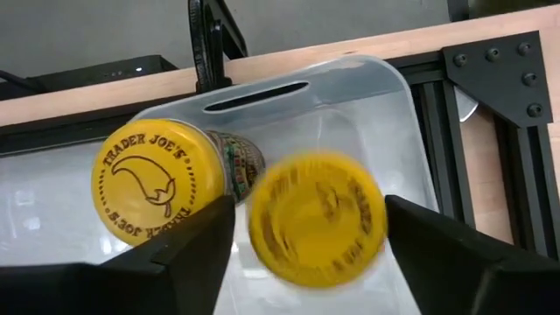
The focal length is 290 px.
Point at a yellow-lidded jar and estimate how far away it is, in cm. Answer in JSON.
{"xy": [318, 215], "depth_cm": 9.7}
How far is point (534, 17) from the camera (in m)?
0.199
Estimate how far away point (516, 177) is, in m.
0.188
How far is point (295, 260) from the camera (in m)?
0.095
